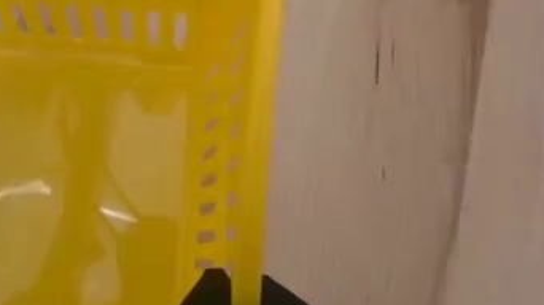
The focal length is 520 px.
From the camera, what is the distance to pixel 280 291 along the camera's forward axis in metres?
0.092

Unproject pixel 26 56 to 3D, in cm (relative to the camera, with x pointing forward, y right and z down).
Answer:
(15.3, -7.6, -3.0)

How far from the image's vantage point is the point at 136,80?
157 millimetres

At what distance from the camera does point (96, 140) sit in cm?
15.1

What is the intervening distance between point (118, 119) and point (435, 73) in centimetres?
9.3

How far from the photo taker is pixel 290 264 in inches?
5.41

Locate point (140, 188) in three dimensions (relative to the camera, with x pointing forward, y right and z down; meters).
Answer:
(0.151, -0.039, 0.011)

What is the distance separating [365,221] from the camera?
0.144m

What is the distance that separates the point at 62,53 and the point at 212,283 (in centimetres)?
9.8

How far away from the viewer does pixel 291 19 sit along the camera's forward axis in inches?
5.91

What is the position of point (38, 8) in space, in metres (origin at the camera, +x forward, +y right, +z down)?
(0.142, -0.066, -0.041)

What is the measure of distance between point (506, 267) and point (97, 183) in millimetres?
118

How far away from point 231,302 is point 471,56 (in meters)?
0.111

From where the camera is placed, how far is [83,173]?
149 millimetres

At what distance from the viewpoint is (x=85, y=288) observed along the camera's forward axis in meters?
0.143

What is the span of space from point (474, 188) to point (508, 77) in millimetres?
35

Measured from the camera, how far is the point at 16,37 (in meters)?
0.150

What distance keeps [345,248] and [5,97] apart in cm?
11.0
